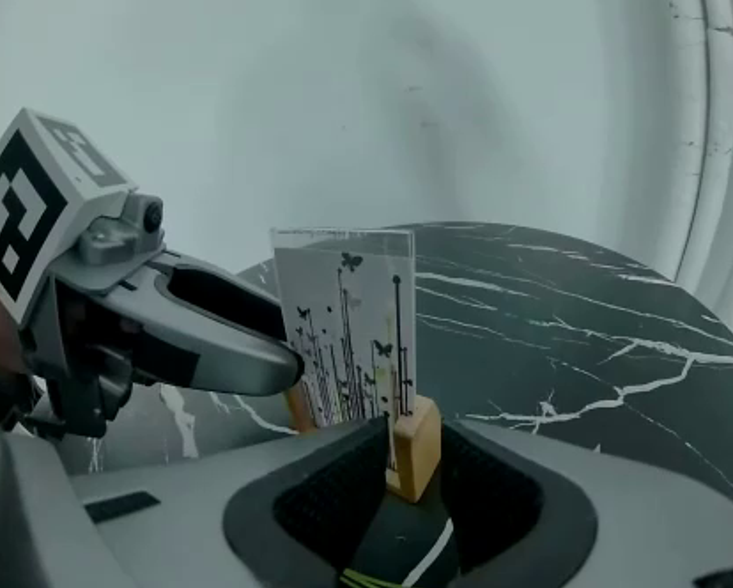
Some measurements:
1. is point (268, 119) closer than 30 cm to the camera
nope
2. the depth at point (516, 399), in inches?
7 in
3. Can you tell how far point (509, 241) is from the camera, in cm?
40 cm
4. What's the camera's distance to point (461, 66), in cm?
43 cm
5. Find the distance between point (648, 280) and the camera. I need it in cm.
22 cm
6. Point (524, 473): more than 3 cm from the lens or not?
yep
